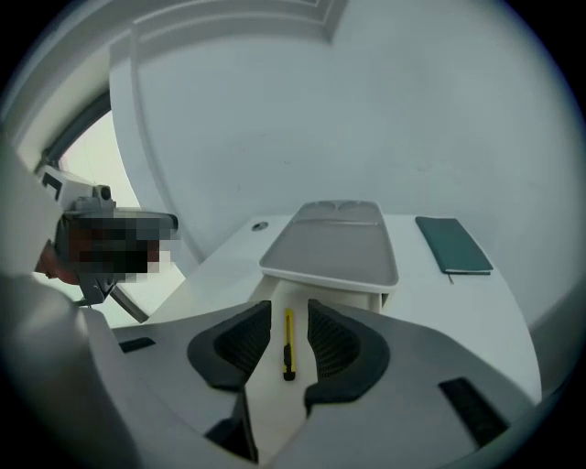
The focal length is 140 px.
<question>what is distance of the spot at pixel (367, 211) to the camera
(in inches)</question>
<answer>Roughly 10.9in from the viewpoint.</answer>
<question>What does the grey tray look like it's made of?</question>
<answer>Probably plastic.</answer>
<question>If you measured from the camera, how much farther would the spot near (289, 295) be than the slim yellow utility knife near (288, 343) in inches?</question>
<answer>Just about 2.7in.</answer>
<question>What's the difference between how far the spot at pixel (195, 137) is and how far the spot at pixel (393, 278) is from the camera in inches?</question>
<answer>The spot at pixel (195, 137) is 10.4in farther back.</answer>
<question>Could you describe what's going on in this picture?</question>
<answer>A gripper with black ridged fingertips reaches over a white table, with a slim yellow and black utility knife visible between its fingers. Beyond the knife is a grey tray-like top with a pale rim, and a dark green notebook lies to the right. Another mechanical device is at the left, partly hidden by pixelation, and a plain pale wall fills the background.</answer>
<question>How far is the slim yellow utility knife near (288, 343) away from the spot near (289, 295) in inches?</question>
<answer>~3.2in</answer>
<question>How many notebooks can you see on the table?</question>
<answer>Just one.</answer>
